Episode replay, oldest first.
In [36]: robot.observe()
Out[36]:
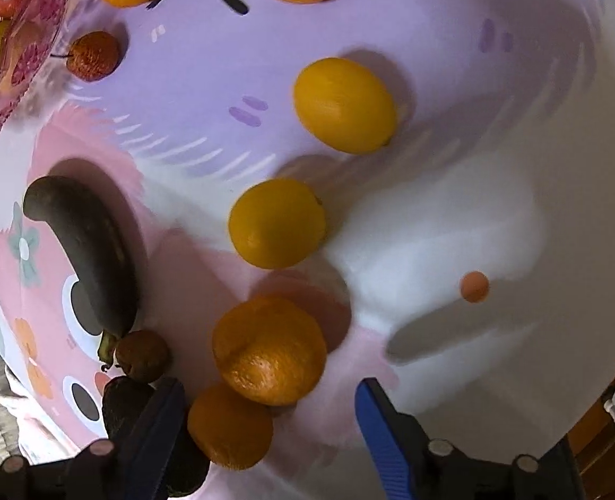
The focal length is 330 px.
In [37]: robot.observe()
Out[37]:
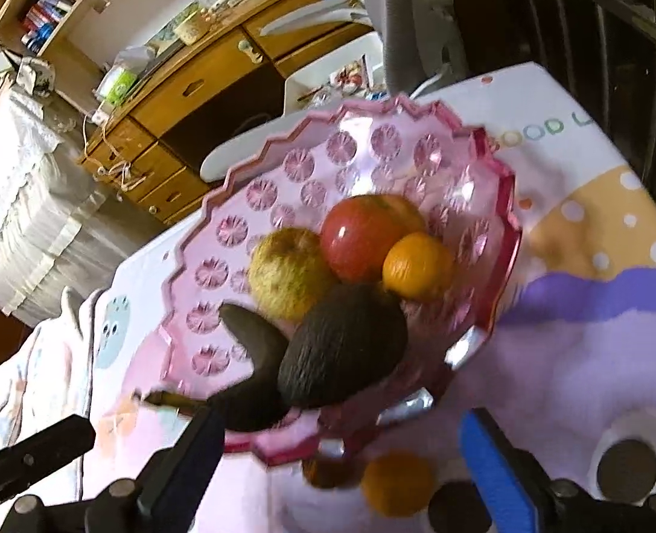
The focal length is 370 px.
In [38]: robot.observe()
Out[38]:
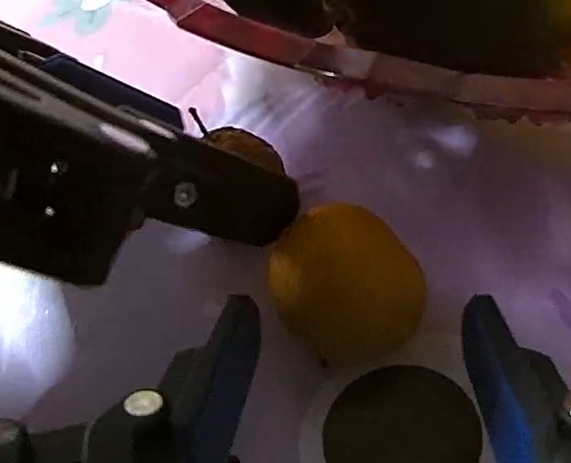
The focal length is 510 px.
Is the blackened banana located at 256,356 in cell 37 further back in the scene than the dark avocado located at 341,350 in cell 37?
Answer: Yes
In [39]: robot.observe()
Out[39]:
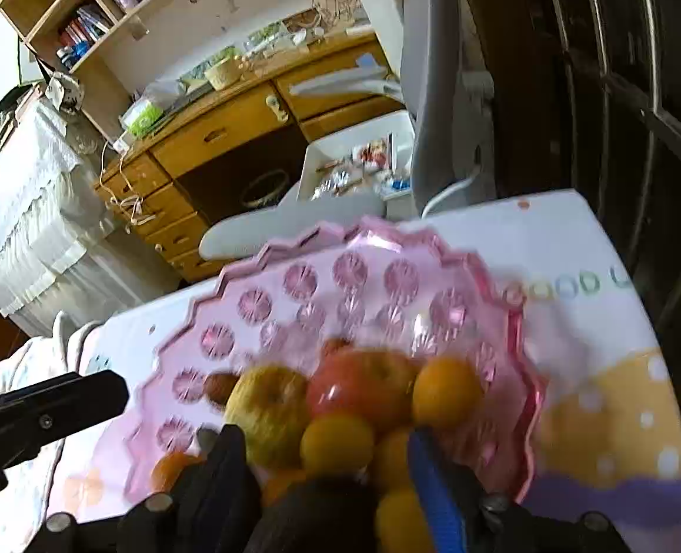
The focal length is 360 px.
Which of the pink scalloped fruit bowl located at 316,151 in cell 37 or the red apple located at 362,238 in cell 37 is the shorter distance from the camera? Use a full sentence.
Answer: Of the two, the pink scalloped fruit bowl located at 316,151 in cell 37 and the red apple located at 362,238 in cell 37, the one nearest the camera is the red apple.
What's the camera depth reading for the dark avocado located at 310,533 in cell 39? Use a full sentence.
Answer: The camera is separated from the dark avocado located at 310,533 in cell 39 by 12 cm.
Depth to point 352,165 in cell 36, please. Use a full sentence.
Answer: Looking through the camera, point 352,165 in cell 36 is about 12 cm away.
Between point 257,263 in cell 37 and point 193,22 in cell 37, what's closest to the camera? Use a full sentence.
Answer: Of point 257,263 in cell 37 and point 193,22 in cell 37, the shallower in depth is point 257,263 in cell 37.
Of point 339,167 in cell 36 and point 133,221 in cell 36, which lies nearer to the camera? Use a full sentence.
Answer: In the depth comparison of point 339,167 in cell 36 and point 133,221 in cell 36, the closer one is point 339,167 in cell 36.
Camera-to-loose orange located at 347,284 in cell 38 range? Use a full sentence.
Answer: Relative to the camera, the loose orange located at 347,284 in cell 38 sits at a depth of 11 cm.
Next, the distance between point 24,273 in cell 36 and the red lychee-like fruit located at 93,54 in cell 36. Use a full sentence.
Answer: Between point 24,273 in cell 36 and the red lychee-like fruit located at 93,54 in cell 36, the distance is 21 cm.
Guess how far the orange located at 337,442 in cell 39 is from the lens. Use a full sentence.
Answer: The orange located at 337,442 in cell 39 appears at a camera distance of 15 cm.
